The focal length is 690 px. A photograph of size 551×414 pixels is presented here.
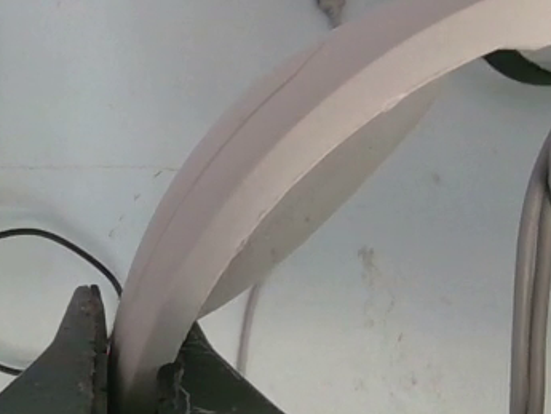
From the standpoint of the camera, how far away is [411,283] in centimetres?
44.3

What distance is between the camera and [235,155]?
0.10 metres

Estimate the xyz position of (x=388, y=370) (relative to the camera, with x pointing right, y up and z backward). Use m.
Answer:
(0.065, -0.098, -0.427)

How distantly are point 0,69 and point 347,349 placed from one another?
0.27 metres

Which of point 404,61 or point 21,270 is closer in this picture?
point 404,61

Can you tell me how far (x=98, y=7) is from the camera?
16.76 inches

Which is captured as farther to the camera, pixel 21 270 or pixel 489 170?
pixel 489 170

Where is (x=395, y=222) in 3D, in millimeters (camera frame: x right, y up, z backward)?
(72, -10, -449)

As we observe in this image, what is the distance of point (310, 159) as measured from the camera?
0.10m

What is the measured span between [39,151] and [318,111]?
332 millimetres

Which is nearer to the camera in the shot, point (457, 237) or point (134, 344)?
point (134, 344)

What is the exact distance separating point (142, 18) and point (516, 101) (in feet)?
0.83

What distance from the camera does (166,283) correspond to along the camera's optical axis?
97 millimetres

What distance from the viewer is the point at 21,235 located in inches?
14.97

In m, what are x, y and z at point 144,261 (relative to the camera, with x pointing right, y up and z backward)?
(-0.020, -0.008, -0.105)

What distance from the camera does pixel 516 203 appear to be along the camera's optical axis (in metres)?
0.48

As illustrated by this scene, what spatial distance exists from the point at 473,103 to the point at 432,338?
159 millimetres

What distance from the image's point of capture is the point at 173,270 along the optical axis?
0.10 metres

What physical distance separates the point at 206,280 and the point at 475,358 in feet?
1.24

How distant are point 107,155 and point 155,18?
97mm

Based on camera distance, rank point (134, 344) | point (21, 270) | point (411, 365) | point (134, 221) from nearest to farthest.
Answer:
1. point (134, 344)
2. point (21, 270)
3. point (134, 221)
4. point (411, 365)

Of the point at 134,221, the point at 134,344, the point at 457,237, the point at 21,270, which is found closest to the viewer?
the point at 134,344

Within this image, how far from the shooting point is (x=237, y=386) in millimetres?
94
